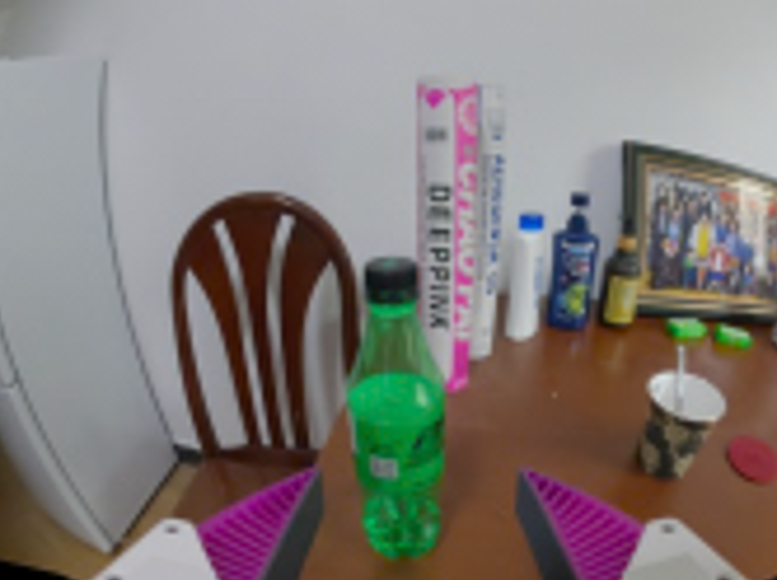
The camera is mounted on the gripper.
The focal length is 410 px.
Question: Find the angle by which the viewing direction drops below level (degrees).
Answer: 20°

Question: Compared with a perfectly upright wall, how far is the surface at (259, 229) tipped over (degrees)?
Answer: 4°

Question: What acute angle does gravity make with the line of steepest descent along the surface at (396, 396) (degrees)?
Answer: 29°

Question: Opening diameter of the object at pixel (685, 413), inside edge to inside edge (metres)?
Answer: 0.084 m

